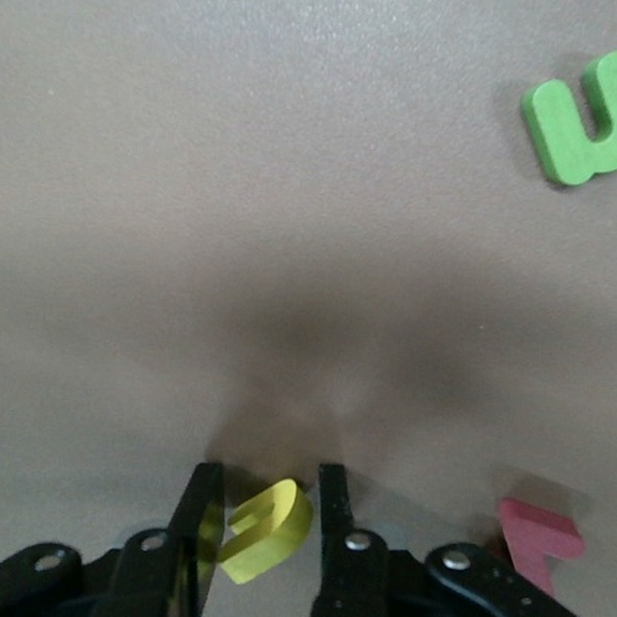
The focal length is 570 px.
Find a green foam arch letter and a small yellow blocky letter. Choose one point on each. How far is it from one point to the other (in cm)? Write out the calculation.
Green foam arch letter: pixel (614, 88), depth ≈ 12.2 cm
Small yellow blocky letter: pixel (270, 523), depth ≈ 14.0 cm
Gap in the image plane ≈ 12.7 cm
Depth gap = 14.0 - 12.2 = 1.8 cm
Distance = sqrt(gap in the image plane^2 + depth gap^2) = sqrt(12.7^2 + 1.8^2) = 12.8 cm
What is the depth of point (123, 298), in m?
0.15
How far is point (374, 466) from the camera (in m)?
0.15
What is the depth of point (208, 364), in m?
0.15
